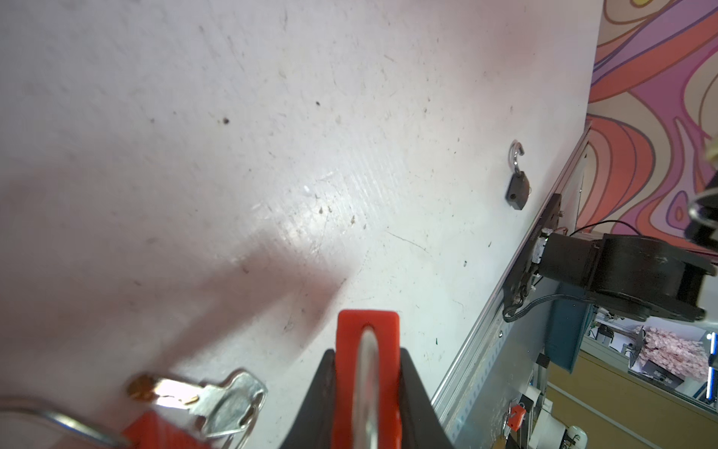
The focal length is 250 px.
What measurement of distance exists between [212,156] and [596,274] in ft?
1.33

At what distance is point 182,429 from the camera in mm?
95

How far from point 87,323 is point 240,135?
6.6 centimetres

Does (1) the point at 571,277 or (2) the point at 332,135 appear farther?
(1) the point at 571,277

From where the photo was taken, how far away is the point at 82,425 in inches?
2.86

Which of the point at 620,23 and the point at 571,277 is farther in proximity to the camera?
the point at 620,23

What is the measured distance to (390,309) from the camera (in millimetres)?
168

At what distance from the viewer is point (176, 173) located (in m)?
0.08

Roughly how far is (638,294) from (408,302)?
0.28 meters

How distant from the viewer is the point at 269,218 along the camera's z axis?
0.324ft

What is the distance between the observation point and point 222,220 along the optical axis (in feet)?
0.29

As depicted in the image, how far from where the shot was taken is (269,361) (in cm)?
11.4

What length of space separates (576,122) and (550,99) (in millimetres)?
169

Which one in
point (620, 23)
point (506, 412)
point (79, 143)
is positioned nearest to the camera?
point (79, 143)

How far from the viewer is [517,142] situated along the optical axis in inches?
9.74

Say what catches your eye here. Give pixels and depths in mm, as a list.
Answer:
- loose key (229,403): 105 mm
- red padlock (347,325): 86 mm

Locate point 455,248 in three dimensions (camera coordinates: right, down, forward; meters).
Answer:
(0.082, 0.019, 0.214)

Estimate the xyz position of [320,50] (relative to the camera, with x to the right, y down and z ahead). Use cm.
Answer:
(-1.5, -6.3, 9.7)
